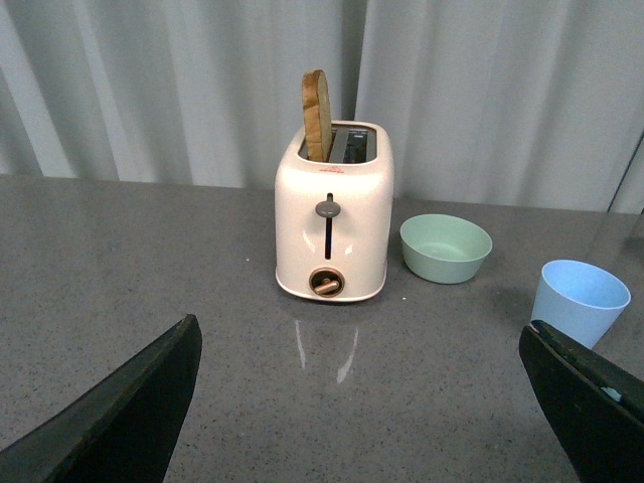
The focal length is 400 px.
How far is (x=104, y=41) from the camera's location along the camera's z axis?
2.050 feet

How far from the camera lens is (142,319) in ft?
1.484

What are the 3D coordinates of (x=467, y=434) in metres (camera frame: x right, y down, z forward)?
(0.124, 0.159, 0.339)

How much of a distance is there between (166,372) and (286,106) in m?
0.633

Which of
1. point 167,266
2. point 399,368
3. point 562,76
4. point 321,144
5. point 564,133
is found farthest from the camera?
point 564,133

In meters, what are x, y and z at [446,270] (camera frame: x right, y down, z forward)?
(0.155, 0.028, 0.500)

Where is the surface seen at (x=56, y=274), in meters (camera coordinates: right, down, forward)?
(-0.348, 0.035, 0.523)

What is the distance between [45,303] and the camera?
47.4cm

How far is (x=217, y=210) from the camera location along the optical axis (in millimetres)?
689

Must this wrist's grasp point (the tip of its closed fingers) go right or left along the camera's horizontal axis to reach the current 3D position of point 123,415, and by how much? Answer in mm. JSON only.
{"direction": "left", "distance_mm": 43}

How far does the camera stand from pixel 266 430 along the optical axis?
1.111ft

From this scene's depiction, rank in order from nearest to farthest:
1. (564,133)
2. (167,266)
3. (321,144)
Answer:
(321,144) < (167,266) < (564,133)

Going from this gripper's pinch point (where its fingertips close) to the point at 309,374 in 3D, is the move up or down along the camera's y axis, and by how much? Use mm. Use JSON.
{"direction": "down", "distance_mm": 103}

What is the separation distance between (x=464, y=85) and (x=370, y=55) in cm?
15.5

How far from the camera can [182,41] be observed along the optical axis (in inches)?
24.54

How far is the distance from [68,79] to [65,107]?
5.4 cm

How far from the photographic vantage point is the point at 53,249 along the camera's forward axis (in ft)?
1.887

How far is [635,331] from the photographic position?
0.453m

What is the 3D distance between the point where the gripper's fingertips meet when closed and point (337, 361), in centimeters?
31.9

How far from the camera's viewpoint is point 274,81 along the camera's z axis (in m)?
0.653

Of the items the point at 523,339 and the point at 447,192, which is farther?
the point at 447,192

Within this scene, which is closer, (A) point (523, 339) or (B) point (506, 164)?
(A) point (523, 339)

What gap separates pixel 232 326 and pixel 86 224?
36.1cm

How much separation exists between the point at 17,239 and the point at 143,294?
0.880ft

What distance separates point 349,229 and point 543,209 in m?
0.495

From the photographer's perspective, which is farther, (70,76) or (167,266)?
(70,76)

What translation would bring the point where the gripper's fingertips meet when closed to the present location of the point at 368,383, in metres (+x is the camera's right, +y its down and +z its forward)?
(0.036, 0.109, 0.282)
